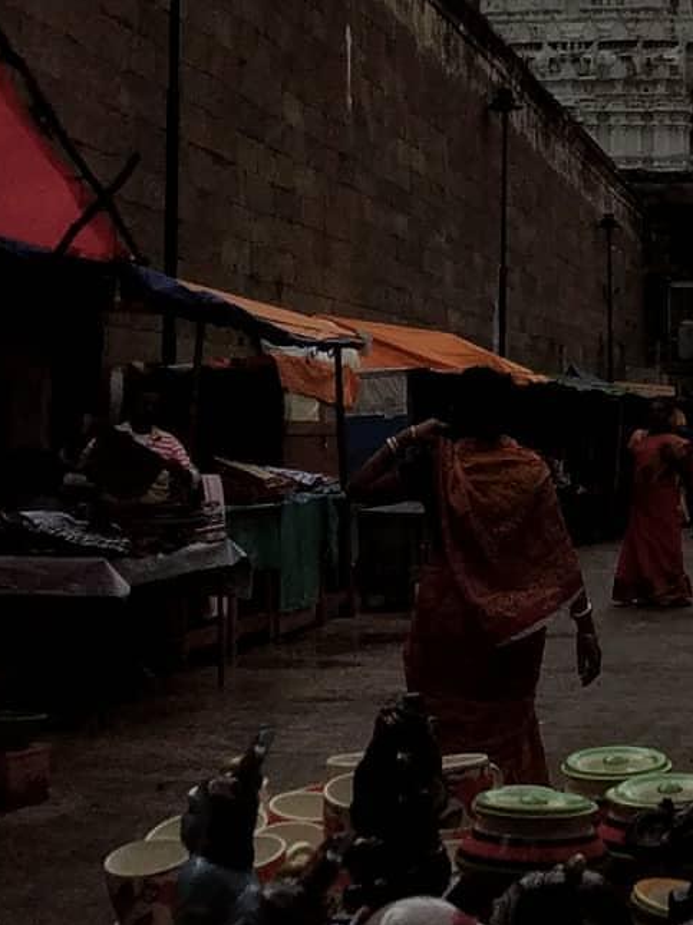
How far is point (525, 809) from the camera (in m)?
3.098
